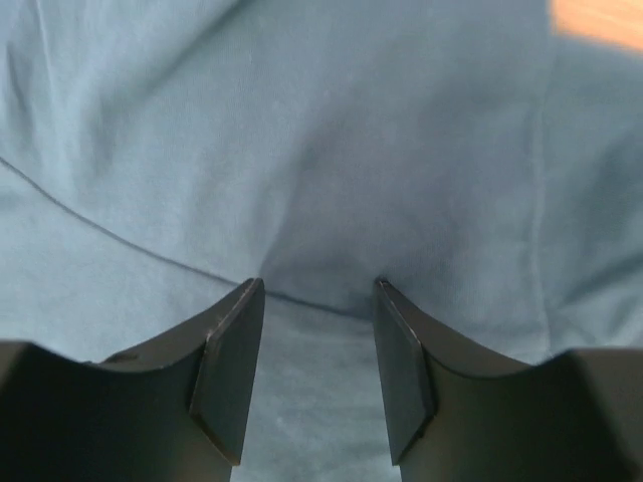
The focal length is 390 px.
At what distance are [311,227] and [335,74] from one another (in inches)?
2.23

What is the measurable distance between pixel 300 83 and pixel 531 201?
9.2cm

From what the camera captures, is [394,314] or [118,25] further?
[118,25]

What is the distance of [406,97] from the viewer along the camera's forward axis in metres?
0.137

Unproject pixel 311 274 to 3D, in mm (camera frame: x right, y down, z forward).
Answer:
(-4, 14, 159)

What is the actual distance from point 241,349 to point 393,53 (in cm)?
10.8

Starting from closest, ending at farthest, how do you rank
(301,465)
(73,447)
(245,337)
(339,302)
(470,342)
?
(73,447) → (470,342) → (245,337) → (339,302) → (301,465)

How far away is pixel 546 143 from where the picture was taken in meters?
0.132

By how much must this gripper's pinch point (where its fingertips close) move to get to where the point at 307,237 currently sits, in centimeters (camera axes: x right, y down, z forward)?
(-0.3, -1.9, 0.7)

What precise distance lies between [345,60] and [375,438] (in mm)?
153

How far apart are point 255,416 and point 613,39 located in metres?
0.197

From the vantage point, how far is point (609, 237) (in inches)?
5.31

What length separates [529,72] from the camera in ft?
0.421

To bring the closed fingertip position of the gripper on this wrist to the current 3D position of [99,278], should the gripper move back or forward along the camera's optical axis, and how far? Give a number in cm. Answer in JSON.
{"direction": "forward", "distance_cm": 3.1}

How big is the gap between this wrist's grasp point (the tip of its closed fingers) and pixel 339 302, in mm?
16

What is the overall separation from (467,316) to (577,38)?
0.331 feet

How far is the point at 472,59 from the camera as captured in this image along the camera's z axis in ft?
0.428

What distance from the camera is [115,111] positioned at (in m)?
0.159

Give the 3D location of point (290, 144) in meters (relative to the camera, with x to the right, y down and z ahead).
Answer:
(-0.012, -0.036, 0.148)

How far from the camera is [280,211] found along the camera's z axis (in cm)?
15.6

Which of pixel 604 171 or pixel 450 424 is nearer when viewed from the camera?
pixel 450 424

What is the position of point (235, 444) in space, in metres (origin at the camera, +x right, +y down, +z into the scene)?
(-0.023, 0.054, 0.103)

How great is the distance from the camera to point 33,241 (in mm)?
183

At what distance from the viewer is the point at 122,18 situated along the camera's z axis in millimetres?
149

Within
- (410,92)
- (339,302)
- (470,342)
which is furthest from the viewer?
(339,302)

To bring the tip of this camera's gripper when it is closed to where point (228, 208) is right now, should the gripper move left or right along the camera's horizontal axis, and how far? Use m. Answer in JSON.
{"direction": "left", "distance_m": 0.036}
